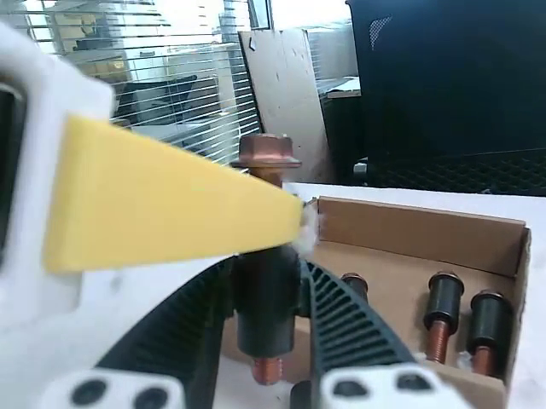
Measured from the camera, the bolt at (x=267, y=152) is twelve centimetres away.
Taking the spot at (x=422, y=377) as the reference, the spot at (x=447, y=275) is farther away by sixteen centimetres.
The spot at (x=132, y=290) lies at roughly thirty-three centimetres from the camera.
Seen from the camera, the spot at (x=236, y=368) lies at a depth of twenty-three centimetres.
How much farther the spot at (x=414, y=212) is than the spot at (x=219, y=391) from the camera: six centimetres.
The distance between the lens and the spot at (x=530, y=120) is sixty centimetres.
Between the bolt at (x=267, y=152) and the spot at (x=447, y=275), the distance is seventeen centimetres.
